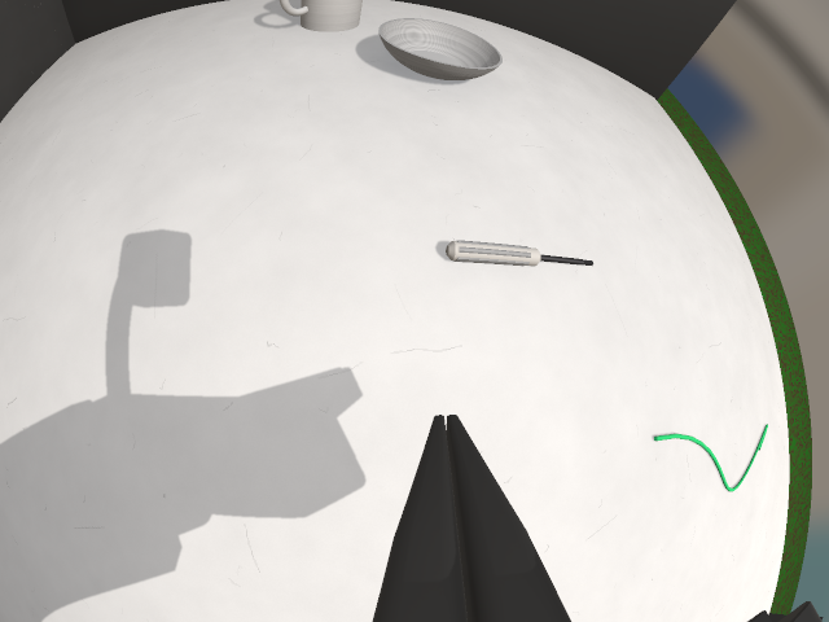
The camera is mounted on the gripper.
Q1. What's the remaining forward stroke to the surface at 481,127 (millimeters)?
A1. The forward distance from the fingertips along the gripper's axis to the surface at 481,127 is 206 millimeters.

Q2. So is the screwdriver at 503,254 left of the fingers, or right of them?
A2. In the photo, the screwdriver at 503,254 is found to the right of the gripper.

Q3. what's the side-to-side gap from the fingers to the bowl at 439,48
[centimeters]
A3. The side offset from the fingertips to the bowl at 439,48 works out to 2.0 centimeters to the right.

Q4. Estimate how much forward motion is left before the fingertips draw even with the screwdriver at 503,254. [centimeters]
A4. For the fingertips to be even with the screwdriver at 503,254, the arm must advance 10.2 centimeters.

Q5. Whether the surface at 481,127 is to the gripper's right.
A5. Yep

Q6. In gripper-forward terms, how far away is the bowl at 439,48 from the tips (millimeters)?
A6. The along-axis distance from the fingertips to the bowl at 439,48 works out to 292 millimeters.

